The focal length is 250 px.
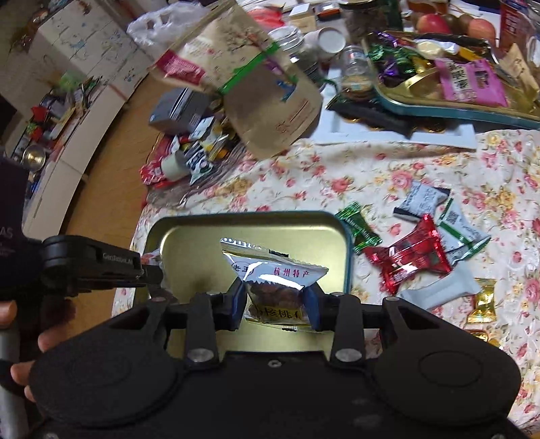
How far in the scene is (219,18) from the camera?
27.5 cm

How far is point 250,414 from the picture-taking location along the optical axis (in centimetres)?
3.8

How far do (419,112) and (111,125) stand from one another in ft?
7.079

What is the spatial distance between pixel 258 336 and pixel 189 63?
0.356 m

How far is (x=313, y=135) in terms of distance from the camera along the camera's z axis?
1.145ft

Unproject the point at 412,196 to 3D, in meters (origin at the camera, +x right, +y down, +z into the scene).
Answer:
(0.149, -0.029, 0.247)

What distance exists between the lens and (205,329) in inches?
2.65

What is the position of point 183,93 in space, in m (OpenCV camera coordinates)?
(-0.160, -0.221, 0.371)

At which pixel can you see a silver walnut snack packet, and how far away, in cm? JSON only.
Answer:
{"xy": [275, 272], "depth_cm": 12.3}

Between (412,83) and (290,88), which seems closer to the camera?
(412,83)

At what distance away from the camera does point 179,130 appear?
1.366 feet

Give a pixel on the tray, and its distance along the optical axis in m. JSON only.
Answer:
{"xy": [168, 224], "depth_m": 0.380}

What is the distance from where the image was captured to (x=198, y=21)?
26.5cm

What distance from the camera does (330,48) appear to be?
13.54 inches

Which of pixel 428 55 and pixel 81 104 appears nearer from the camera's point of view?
pixel 428 55

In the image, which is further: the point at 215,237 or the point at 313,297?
the point at 215,237

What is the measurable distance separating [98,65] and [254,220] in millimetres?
2235

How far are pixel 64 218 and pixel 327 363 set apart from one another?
198.5cm

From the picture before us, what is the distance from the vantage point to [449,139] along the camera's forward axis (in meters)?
0.255
